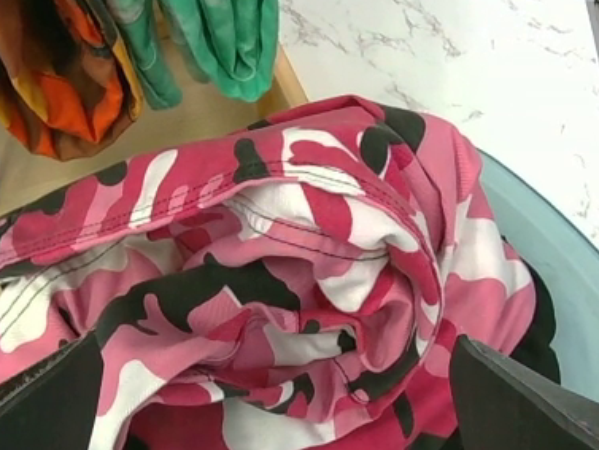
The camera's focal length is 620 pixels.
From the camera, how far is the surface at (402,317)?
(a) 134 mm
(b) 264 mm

(b) 264 mm

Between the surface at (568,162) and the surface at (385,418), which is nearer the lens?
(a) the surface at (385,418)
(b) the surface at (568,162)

(a) the surface at (385,418)

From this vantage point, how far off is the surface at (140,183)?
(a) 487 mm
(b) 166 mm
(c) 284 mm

(c) 284 mm

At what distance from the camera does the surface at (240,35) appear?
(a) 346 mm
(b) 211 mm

(a) 346 mm

